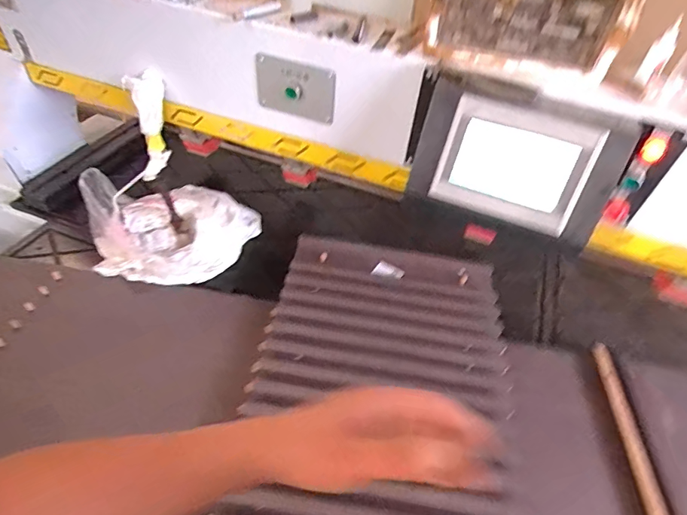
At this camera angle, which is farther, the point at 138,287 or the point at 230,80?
the point at 230,80

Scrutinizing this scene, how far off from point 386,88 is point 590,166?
0.334 meters

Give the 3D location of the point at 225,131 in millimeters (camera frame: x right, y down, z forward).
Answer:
(-252, -269, 909)

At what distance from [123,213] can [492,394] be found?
2.835ft

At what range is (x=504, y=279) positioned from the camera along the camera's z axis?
935 mm

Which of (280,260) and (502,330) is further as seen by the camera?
(280,260)

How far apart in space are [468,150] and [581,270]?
57.8cm

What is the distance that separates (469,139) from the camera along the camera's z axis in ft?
2.048

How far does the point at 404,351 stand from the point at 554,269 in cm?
46.6

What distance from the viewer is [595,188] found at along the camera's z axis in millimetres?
594

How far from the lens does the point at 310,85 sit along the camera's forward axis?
0.745m

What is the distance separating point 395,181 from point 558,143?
0.955 feet

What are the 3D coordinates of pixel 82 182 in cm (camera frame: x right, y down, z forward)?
(-56.2, -16.1, 91.7)

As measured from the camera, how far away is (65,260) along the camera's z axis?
0.919 meters

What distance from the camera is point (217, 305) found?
2.645ft

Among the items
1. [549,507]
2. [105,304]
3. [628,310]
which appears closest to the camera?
[549,507]

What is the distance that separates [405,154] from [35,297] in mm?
747

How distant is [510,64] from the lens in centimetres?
63.6

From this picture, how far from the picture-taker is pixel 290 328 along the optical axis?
0.778 metres

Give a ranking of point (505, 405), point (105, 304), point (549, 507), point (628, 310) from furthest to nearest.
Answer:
1. point (628, 310)
2. point (105, 304)
3. point (505, 405)
4. point (549, 507)

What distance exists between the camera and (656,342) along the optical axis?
0.879m

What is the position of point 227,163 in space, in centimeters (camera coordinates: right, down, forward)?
(-29.9, -24.1, 109.5)

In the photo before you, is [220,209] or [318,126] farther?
[220,209]
